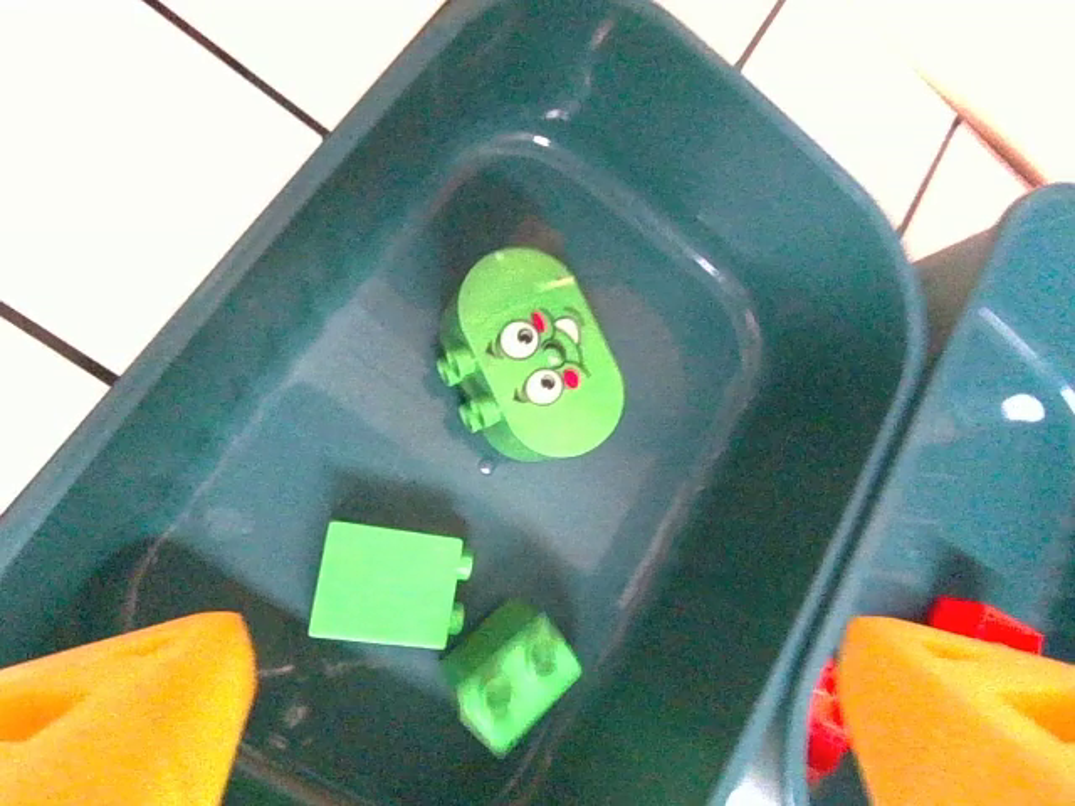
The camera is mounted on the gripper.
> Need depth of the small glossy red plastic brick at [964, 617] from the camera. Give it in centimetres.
24.9 centimetres
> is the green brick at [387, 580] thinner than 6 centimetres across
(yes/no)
yes
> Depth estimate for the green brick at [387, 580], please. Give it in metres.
0.186 metres
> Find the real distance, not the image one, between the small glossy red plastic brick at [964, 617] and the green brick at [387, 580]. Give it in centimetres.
21.6 centimetres
